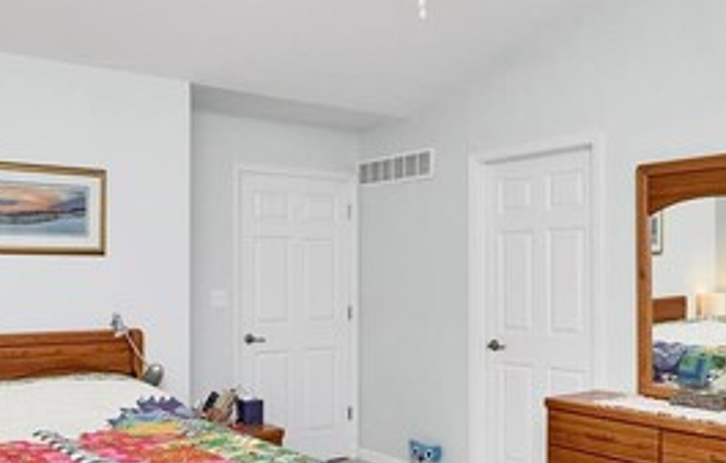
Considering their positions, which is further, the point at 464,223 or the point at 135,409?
the point at 464,223

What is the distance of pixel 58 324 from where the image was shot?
3981mm

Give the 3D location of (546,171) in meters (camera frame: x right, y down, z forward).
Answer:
(1.02, -0.33, 4.62)

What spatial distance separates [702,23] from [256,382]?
3.30m

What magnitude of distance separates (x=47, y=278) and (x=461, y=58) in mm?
2608

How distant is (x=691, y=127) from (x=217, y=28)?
234 cm

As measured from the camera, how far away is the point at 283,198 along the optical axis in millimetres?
5438

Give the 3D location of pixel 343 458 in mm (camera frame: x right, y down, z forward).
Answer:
(-152, 1641, 5604)

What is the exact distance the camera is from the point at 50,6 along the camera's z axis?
359 cm

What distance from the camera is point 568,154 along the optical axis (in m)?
4.50

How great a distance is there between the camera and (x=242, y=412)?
4426 millimetres

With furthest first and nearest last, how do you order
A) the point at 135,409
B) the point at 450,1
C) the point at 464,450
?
the point at 464,450, the point at 450,1, the point at 135,409

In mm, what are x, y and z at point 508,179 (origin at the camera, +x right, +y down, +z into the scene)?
(848, -297, 4837)

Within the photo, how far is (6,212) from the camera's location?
3.84 meters

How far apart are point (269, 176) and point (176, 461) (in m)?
2.96

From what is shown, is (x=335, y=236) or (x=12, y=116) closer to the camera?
(x=12, y=116)

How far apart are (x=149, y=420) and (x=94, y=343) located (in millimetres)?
880

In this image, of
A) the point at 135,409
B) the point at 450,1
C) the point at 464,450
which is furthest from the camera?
the point at 464,450

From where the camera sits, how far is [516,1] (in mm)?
4223

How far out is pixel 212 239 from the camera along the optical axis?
16.7 feet

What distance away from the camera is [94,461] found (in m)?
2.65

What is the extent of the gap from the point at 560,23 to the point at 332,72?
127 cm
